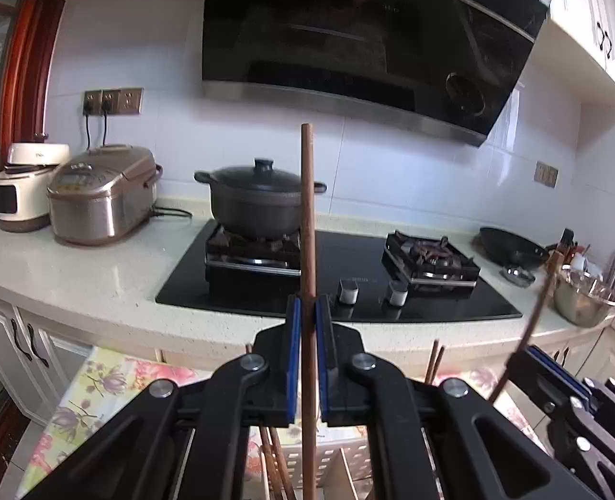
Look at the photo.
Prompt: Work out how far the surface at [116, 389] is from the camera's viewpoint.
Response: 37.0cm

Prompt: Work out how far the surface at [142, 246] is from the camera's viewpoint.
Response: 63.9cm

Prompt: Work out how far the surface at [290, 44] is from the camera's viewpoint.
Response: 60.5cm

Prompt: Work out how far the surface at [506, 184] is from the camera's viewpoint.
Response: 99.3cm

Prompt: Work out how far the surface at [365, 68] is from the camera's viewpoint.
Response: 65.8cm

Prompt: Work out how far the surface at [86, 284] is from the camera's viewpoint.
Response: 45.1cm

